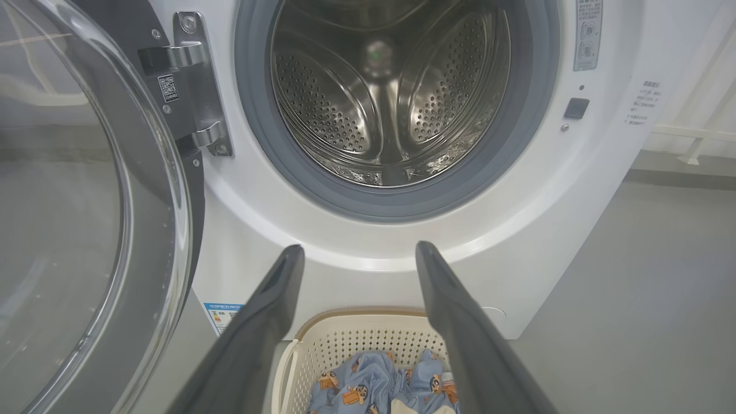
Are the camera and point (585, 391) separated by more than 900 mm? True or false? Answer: false
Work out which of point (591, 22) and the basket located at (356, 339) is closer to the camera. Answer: Pretty sure it's point (591, 22).
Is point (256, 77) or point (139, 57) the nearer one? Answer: That would be point (139, 57).
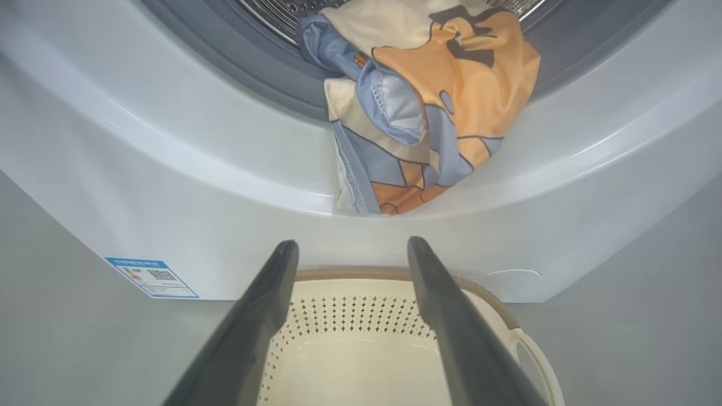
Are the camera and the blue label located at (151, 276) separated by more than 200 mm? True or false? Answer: true
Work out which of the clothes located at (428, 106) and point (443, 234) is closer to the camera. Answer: Pretty sure it's the clothes located at (428, 106).
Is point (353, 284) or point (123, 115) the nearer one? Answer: That would be point (123, 115).
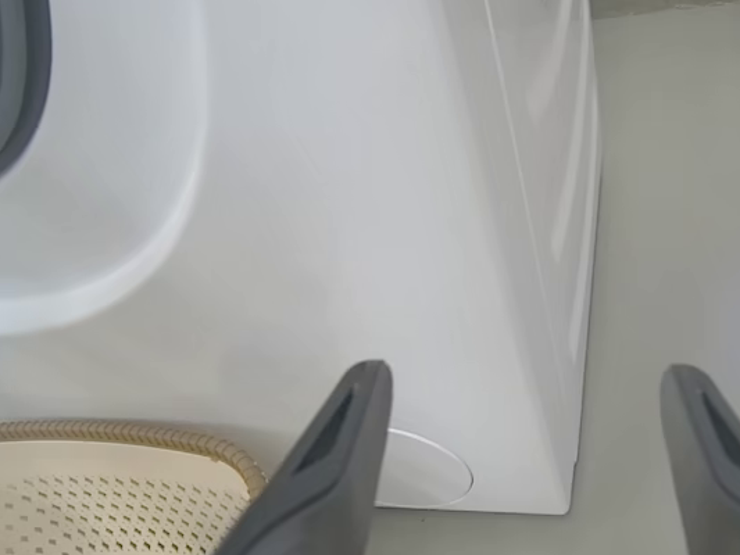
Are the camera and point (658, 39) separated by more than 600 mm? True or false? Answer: true
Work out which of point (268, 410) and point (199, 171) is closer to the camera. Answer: Pretty sure it's point (199, 171).
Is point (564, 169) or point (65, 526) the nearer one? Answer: That would be point (564, 169).
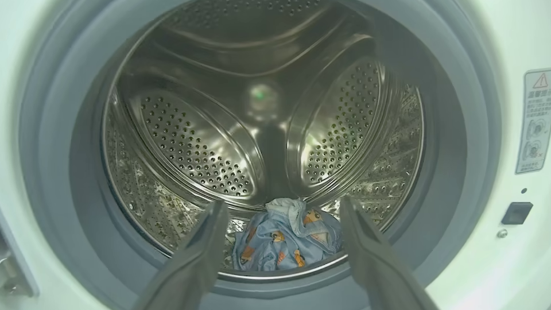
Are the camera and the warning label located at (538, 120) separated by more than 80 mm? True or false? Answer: true
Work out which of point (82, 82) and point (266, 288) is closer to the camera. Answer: Pretty sure it's point (82, 82).
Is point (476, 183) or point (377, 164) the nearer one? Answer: That would be point (476, 183).
